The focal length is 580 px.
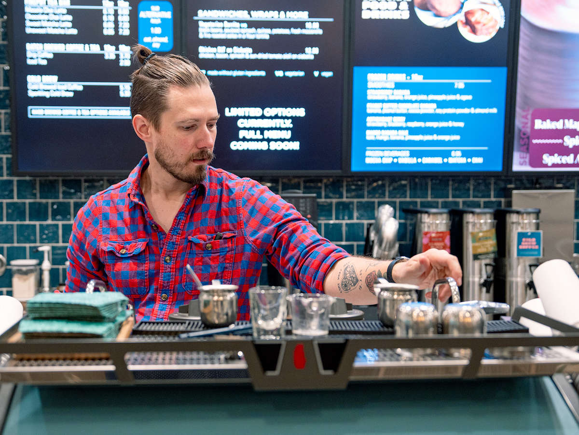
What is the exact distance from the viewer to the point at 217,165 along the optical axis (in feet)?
9.90

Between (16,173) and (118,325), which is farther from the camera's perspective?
(16,173)

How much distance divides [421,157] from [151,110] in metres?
1.69

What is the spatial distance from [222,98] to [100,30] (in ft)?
2.28

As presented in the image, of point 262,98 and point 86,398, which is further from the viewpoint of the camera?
point 262,98

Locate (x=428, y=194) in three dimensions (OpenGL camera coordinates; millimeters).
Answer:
(786, 130, -3260)

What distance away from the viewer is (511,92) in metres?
3.09

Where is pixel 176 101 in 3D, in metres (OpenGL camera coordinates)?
(-0.35, 0.36, -1.80)

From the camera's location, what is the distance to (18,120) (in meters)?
2.91

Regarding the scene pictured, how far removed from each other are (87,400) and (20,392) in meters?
0.12

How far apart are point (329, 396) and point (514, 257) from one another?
2108 millimetres

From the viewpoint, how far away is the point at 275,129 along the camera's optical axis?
118 inches

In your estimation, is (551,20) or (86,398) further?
(551,20)

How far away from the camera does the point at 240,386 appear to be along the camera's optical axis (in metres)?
1.02

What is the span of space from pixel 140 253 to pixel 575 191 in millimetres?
2606

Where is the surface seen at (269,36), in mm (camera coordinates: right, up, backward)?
(-103, 934, -2967)

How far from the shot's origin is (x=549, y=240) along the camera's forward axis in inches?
122

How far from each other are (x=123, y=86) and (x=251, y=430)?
7.67 feet

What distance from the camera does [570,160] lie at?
317cm

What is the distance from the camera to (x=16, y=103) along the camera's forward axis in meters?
2.91

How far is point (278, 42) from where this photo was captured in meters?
2.97
